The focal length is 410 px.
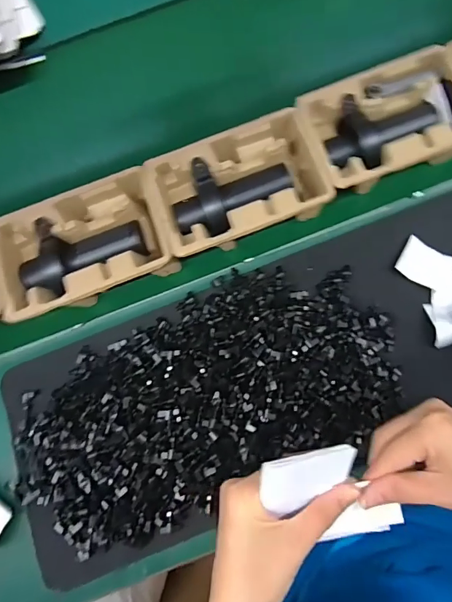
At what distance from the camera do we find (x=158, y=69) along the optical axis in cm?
87.8

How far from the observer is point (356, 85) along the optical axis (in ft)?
1.68

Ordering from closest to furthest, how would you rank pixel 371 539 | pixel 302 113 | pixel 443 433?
pixel 443 433, pixel 371 539, pixel 302 113

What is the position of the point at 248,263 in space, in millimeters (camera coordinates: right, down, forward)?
(36, -60, 618)

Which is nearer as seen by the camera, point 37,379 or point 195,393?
point 195,393

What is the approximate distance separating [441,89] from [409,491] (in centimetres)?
49.8

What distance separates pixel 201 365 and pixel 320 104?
15.40 inches

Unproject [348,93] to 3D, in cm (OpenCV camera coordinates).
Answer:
(16.9, -28.8, 51.5)

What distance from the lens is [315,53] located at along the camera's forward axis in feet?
2.91

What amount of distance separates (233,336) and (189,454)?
0.15m

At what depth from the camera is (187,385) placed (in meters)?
0.56

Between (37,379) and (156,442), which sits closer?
(156,442)

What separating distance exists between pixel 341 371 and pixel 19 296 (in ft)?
1.45

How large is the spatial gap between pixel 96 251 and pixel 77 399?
0.672 feet

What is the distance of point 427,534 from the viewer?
40.0 cm

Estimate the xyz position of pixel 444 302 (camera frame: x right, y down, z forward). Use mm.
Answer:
(305, 0, 545)

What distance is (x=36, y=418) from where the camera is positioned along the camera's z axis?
620 mm

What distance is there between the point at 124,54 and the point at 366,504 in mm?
916

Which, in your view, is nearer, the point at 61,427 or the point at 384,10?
the point at 61,427

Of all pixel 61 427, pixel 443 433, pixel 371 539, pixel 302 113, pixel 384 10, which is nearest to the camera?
pixel 443 433

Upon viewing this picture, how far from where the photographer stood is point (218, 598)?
29.3 cm

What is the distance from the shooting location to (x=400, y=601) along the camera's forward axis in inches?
11.28

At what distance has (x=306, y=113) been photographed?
0.52 meters
